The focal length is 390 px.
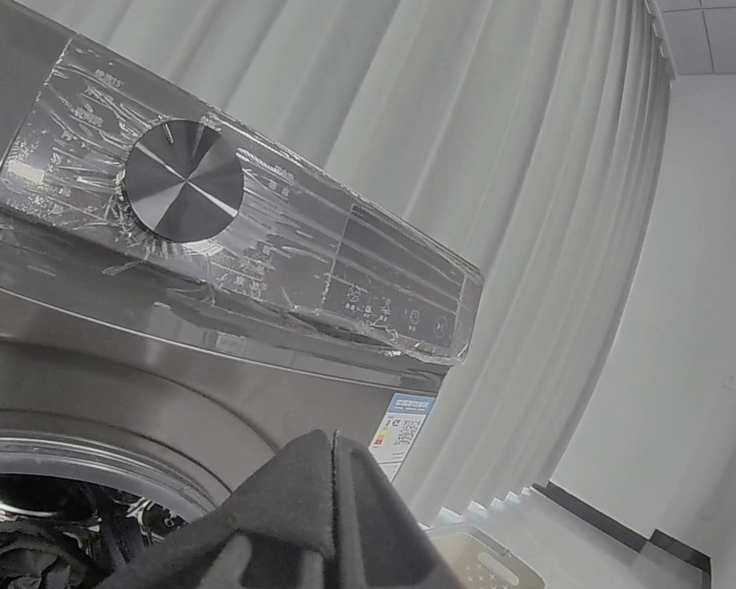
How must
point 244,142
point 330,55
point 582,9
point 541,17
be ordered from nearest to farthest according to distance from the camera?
point 244,142 → point 330,55 → point 541,17 → point 582,9

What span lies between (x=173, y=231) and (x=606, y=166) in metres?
1.856

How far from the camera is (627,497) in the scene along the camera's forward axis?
6.380 feet

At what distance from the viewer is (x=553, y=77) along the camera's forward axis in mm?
1089

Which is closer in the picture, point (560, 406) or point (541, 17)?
point (541, 17)

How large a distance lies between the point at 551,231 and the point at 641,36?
61.37 inches

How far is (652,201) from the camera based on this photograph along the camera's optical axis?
2.233 m

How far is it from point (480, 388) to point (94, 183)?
1282mm

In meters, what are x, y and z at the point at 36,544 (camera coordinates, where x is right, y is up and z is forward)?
(-0.391, -0.333, 0.338)

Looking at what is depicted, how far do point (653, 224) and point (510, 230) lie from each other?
185.4 centimetres

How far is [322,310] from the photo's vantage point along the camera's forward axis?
0.803 feet

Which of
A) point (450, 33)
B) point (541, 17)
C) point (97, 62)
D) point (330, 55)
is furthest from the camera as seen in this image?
point (541, 17)

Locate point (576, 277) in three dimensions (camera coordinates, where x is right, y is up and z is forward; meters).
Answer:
(0.879, 0.052, 1.553)

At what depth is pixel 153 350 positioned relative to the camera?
0.191m

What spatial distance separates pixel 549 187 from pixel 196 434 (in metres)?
1.293

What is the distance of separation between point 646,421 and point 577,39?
2.057m

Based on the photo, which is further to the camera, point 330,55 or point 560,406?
point 560,406

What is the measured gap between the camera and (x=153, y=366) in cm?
19.4

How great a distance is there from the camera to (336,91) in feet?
2.209

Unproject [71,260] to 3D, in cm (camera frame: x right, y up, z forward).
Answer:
(-13.8, 1.2, 15.0)

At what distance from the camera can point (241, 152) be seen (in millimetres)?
193

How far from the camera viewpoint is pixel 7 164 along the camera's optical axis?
0.379 feet
